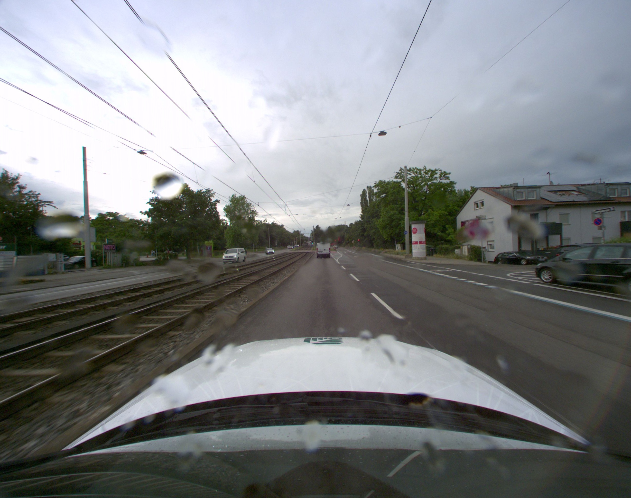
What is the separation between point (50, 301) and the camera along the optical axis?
9.12 m

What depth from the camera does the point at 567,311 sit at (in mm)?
5577

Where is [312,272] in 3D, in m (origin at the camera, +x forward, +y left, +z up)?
(15.80, 0.52, -1.62)

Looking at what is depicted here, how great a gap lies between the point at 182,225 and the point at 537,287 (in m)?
40.3

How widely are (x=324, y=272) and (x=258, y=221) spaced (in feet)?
180

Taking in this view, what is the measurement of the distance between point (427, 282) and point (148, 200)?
39431 millimetres

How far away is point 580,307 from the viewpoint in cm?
592

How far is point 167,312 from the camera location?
664 centimetres

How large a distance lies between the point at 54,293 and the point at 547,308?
1949 cm

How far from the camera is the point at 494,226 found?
92.5ft

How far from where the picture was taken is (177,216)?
32.8 metres

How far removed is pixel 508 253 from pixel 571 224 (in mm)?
8223

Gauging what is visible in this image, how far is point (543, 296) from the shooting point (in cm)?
728

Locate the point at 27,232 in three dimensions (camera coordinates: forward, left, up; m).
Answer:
(30.93, 38.36, 1.97)

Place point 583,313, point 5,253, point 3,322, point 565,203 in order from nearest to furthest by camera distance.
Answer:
1. point 583,313
2. point 3,322
3. point 5,253
4. point 565,203

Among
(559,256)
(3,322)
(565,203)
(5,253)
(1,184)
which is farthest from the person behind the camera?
(1,184)

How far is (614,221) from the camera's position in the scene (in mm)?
25767

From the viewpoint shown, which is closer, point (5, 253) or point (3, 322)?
point (3, 322)

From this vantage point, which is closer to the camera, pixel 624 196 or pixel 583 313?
pixel 583 313

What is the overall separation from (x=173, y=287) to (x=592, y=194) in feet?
137

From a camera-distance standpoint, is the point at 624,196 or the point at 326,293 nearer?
the point at 326,293

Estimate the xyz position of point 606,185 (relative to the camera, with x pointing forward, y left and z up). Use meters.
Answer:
(26.72, -32.38, 6.92)

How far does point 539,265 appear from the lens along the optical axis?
10.1 m
